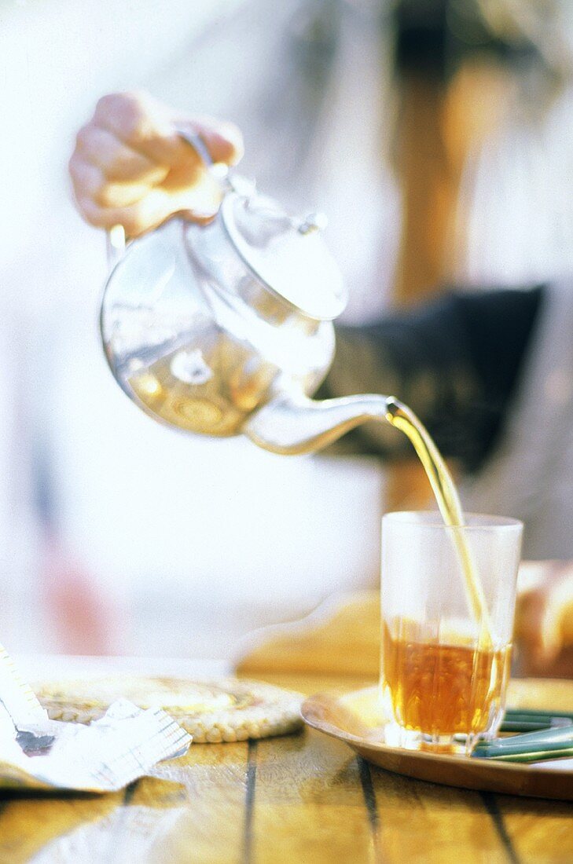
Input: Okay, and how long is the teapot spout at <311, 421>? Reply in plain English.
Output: About 2.7 inches.
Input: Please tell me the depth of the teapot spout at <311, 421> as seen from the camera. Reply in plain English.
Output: 27.2 inches, roughly.
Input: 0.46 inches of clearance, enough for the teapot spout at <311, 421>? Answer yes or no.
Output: no
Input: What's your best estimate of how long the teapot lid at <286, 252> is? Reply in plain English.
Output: close to 2.9 inches
